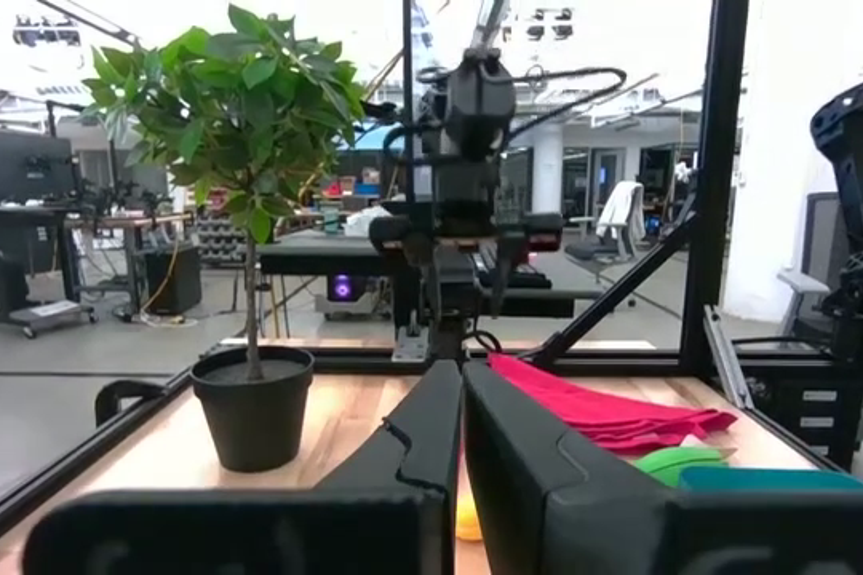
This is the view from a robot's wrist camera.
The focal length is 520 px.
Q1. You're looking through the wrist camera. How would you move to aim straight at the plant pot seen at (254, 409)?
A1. Just 163 millimetres left and 218 millimetres down.

